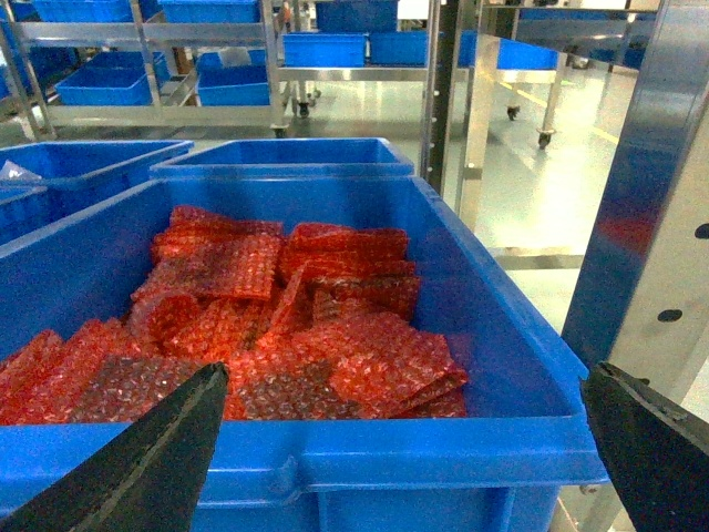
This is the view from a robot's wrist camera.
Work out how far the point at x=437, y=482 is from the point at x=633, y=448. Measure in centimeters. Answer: 7.1 centimeters
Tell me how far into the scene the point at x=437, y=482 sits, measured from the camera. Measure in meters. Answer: 0.142 meters
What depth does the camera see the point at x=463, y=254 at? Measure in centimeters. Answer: 31.3 centimeters
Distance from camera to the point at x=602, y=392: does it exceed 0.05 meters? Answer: yes
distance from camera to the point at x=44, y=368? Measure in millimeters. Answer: 275 millimeters
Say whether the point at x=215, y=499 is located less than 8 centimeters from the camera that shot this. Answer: no
